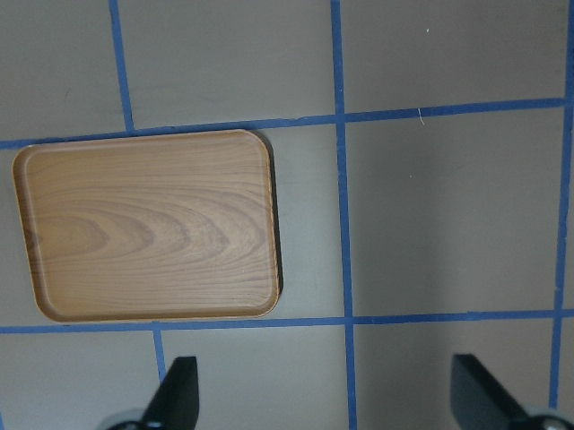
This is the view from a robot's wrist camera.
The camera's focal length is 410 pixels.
### If I drew a straight line from the spot at pixel (363, 44) to the spot at pixel (515, 305), how long would it be in cm? Use a full sentence.
The real-world distance between the spot at pixel (363, 44) and the spot at pixel (515, 305) is approximately 34.5 centimetres.

### Along the viewing direction, how far away is the spot at pixel (55, 253) in cm? Use a full sentence.
The spot at pixel (55, 253) is at a depth of 51.7 centimetres.

### how far apart the spot at pixel (55, 253) and the spot at pixel (96, 327)
Give it in cm. Use a full sentence.
The actual distance between the spot at pixel (55, 253) and the spot at pixel (96, 327) is close to 10.8 centimetres.

### How far does the camera sit from the spot at pixel (391, 267) in cm? Use a full sentence.
From where the picture was taken, the spot at pixel (391, 267) is about 48.8 centimetres away.

